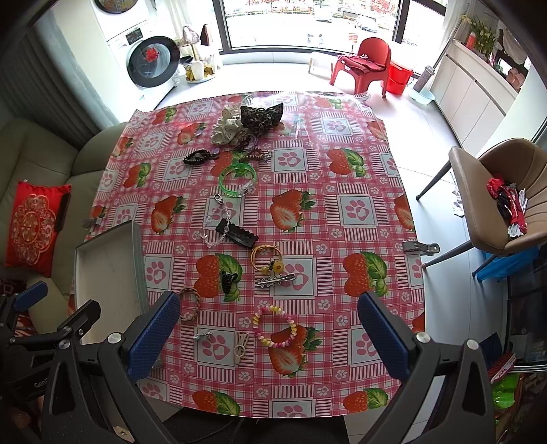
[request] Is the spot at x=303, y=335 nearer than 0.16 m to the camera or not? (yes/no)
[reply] no
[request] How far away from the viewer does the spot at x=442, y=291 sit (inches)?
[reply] 31.0 in
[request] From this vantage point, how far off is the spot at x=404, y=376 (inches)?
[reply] 2.2 in
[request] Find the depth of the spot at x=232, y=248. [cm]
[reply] 36.7 cm
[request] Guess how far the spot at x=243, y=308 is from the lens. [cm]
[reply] 32.7 cm
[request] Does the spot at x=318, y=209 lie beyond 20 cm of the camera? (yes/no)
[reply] yes
